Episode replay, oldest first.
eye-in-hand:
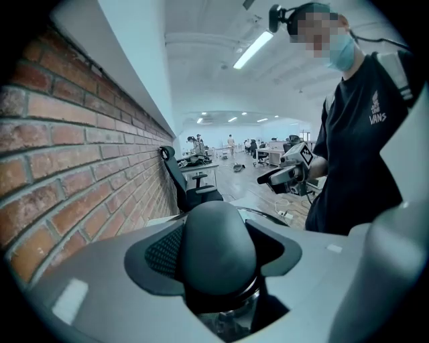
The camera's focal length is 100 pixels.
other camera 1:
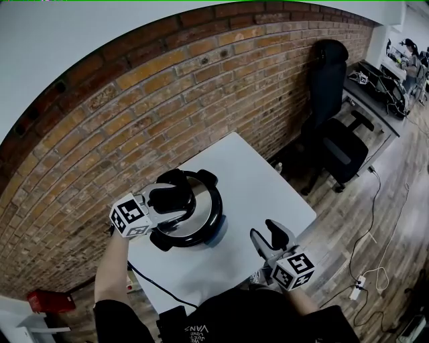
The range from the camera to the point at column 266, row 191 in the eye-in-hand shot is two hundred nineteen centimetres.
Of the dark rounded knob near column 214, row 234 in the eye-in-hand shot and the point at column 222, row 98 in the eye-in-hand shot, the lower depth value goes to the dark rounded knob near column 214, row 234 in the eye-in-hand shot.
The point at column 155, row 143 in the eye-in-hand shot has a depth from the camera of ninety-five centimetres.
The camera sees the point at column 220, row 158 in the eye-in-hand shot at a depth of five hundred fifty-five centimetres.
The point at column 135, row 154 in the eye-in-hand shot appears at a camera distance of fifty centimetres.
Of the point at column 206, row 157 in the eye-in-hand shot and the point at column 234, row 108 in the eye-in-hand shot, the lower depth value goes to the point at column 206, row 157 in the eye-in-hand shot.
